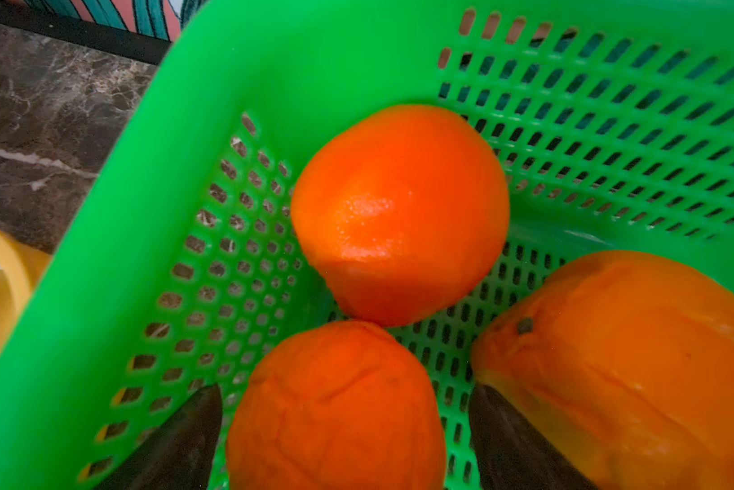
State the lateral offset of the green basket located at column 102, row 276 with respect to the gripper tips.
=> Around 5.3 cm left.
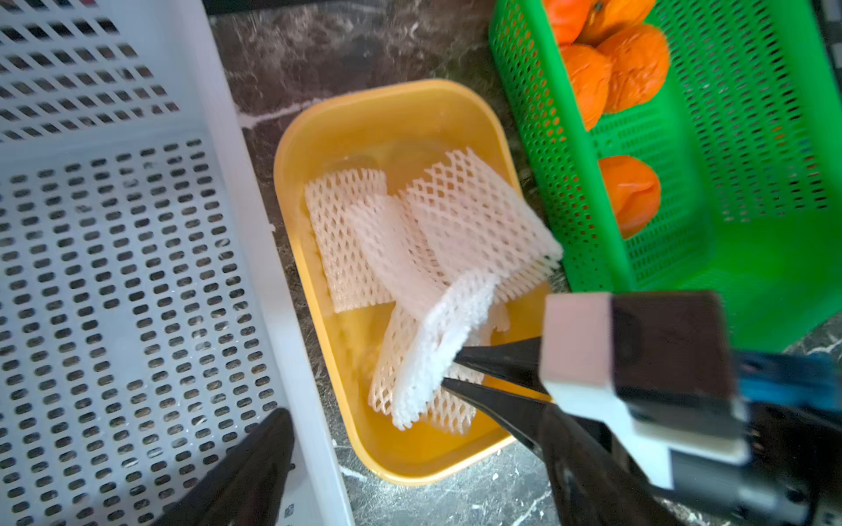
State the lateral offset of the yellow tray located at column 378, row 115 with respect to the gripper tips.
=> Around 2.6 cm left.
